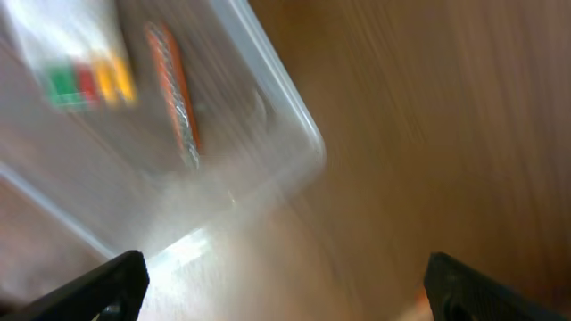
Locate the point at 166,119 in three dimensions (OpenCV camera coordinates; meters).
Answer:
(-0.113, -0.039, 0.280)

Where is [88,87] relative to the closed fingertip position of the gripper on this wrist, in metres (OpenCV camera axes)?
(-0.156, -0.092, 0.136)

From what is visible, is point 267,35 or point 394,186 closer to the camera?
point 267,35

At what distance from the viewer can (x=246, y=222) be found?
338 mm

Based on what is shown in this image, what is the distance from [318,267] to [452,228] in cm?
20.7

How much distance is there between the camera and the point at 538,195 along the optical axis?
43.8 cm

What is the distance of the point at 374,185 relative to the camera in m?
0.362

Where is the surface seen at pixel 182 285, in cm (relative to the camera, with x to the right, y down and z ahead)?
(-12.1, 15.2, 34.7)

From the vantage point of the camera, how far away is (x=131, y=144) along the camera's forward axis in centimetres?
28.1

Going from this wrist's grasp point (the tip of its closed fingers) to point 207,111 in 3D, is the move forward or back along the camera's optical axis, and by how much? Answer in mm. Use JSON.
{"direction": "forward", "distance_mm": 192}

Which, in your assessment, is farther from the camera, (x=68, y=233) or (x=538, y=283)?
(x=538, y=283)

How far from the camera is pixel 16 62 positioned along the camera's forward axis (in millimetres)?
239

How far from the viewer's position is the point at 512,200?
428mm

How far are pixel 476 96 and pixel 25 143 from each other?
1.598ft

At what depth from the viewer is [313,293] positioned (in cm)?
39.9

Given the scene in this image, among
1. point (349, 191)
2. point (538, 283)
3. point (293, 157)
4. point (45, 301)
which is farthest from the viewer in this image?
point (538, 283)

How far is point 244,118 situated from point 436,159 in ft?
0.830

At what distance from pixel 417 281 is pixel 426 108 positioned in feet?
0.877

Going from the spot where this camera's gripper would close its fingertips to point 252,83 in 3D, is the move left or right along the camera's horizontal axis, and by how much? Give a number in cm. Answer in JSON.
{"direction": "left", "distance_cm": 3.0}

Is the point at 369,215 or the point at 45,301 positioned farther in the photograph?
the point at 369,215

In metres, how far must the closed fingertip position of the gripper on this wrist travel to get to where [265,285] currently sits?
0.310

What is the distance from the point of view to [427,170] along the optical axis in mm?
374

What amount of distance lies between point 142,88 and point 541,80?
47.4cm

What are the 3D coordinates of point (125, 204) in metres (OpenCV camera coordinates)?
(-0.164, 0.047, 0.299)

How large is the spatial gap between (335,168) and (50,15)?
0.954ft

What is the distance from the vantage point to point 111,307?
0.259 ft

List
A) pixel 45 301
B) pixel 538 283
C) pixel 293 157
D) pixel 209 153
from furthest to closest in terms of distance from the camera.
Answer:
pixel 538 283 > pixel 293 157 > pixel 209 153 > pixel 45 301
